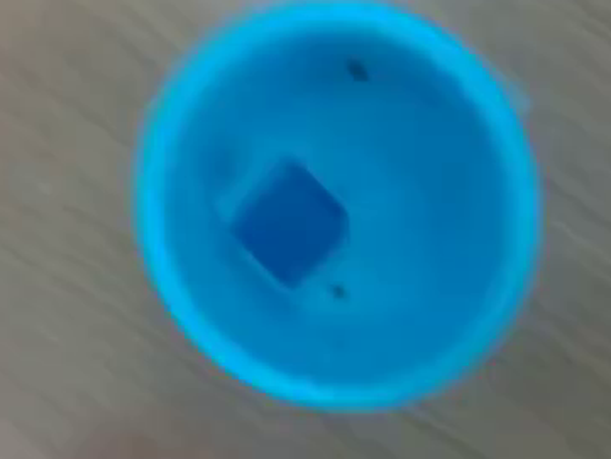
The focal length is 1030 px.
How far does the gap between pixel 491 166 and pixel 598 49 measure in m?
0.078

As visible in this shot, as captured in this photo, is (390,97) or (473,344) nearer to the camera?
(473,344)

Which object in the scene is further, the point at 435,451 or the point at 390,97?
the point at 435,451

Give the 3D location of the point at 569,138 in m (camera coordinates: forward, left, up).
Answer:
(0.320, -0.081, 0.028)

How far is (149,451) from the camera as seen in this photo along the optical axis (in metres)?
0.351

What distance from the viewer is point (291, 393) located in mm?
262

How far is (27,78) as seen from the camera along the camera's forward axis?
33.4 centimetres

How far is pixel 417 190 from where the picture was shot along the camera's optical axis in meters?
0.321

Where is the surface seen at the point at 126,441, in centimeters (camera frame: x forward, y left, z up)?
(35.2, 6.2, -7.3)

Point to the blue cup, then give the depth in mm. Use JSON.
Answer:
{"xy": [474, 332], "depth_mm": 259}

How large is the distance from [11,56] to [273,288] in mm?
111

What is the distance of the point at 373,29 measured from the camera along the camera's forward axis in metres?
0.250

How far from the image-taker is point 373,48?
261mm

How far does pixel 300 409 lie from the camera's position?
13.53 inches

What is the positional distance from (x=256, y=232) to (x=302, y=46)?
2.84 inches

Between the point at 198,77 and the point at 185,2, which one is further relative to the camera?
the point at 185,2

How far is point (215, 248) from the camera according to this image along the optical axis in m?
0.311

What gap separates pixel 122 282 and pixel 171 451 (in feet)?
0.201
